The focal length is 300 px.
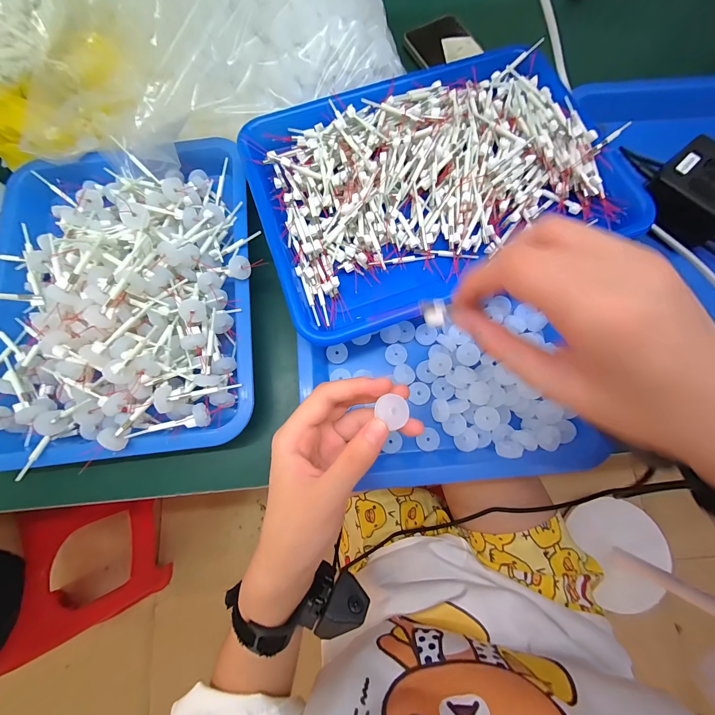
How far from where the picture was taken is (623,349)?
0.109 metres

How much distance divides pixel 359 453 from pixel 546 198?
0.302 m

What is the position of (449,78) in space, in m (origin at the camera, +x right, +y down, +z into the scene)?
(0.095, -0.288, 0.310)

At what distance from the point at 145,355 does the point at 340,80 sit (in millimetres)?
327

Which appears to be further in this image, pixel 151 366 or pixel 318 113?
pixel 318 113

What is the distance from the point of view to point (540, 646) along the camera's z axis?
32.3 centimetres

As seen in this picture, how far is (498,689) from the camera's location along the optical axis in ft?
0.782

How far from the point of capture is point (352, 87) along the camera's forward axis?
1.018 ft

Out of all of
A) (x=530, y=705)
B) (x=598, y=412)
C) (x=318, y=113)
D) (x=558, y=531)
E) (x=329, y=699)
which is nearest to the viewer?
(x=598, y=412)

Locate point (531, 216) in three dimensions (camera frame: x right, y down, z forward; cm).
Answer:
(16.1, -13.1, 27.9)

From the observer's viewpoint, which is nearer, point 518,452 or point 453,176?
point 518,452

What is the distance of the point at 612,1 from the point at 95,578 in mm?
1730

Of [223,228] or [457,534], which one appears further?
[457,534]

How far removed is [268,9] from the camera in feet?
0.975

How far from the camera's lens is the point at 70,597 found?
0.925m

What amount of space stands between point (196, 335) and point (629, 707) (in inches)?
17.94

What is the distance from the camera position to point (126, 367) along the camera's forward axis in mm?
243

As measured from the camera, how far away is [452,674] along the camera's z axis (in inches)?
10.06

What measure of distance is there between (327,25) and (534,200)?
259 mm

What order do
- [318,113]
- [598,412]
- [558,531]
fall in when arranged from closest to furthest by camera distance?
[598,412]
[318,113]
[558,531]

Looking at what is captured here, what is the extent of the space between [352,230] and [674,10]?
23.39 inches

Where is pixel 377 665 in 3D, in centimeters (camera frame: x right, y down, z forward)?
(1.8, 28.1, 27.4)

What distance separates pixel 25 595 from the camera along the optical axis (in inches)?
22.20
